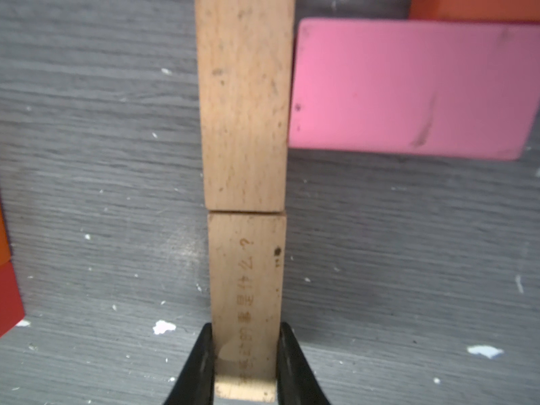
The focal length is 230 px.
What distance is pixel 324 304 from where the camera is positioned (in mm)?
95

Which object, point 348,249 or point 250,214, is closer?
point 250,214

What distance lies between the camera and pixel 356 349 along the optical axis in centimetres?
10.2

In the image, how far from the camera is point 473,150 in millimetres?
66

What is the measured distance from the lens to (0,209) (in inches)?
3.13

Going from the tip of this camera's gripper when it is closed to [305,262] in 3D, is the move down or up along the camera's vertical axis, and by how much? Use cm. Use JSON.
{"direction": "up", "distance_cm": 3.0}

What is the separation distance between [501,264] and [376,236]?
4.6 cm

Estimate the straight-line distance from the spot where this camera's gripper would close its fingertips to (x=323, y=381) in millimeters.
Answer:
44

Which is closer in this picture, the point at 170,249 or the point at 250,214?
the point at 250,214

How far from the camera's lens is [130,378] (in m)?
0.107

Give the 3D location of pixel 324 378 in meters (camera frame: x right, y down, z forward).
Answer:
(0.024, 0.076, 0.107)

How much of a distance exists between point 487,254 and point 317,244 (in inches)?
2.37

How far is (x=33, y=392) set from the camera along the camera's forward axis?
4.34 inches

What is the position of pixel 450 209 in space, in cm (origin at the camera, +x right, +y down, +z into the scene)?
(6.1, 0.2, 8.4)

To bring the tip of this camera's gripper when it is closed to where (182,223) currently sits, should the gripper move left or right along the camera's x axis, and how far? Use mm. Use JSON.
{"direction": "left", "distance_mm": 25}

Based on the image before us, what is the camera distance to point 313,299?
9.4 cm

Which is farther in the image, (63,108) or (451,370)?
(451,370)

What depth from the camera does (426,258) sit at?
89 millimetres

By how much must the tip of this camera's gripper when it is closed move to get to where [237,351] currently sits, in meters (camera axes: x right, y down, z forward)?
(-0.003, -0.003, -0.017)

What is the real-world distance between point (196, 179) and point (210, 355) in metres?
0.056

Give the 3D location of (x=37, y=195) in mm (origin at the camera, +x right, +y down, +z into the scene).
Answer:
(-90, -2, 79)

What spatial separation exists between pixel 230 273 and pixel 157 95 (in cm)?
5.9

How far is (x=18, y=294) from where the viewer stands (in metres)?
0.091

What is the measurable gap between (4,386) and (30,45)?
0.535 feet

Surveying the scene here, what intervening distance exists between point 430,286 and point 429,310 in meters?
0.010
